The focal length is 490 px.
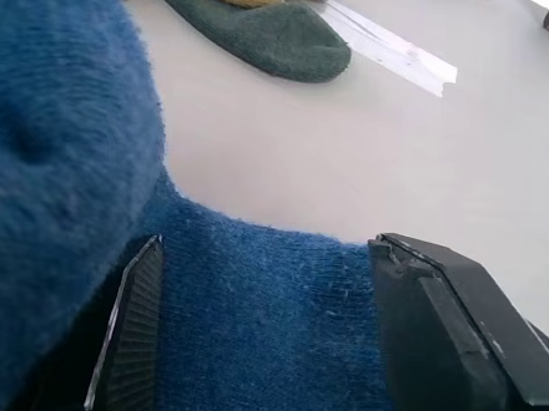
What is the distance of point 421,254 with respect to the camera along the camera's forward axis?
8.7cm

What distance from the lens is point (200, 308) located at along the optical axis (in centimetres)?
9.8

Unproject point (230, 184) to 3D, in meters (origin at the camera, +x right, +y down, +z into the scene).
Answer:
(-0.013, -0.006, 0.139)

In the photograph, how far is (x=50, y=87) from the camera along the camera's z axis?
0.055 m

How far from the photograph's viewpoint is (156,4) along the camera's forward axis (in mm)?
207

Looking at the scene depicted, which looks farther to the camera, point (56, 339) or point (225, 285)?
point (225, 285)

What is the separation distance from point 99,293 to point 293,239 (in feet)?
0.189

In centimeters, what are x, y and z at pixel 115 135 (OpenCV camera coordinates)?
(-2.0, -0.9, 5.9)

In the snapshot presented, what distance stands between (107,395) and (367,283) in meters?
0.069

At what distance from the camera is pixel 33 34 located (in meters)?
0.055

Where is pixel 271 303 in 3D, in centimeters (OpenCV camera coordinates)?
(-0.1, 2.1, 10.5)

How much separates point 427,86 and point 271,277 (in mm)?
197

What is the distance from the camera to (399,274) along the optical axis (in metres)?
0.086

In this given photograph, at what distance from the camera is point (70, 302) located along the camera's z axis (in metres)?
0.059

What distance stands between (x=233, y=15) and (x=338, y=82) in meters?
0.056

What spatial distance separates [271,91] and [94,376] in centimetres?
15.4

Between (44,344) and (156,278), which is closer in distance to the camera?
(44,344)

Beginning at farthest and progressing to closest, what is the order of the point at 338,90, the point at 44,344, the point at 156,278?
the point at 338,90 → the point at 156,278 → the point at 44,344

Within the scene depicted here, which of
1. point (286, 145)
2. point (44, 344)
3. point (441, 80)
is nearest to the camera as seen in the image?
point (44, 344)

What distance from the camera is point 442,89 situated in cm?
27.8

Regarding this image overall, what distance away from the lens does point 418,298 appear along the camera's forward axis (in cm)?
7.6

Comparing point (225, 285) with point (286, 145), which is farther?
point (286, 145)

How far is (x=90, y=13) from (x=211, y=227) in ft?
0.197
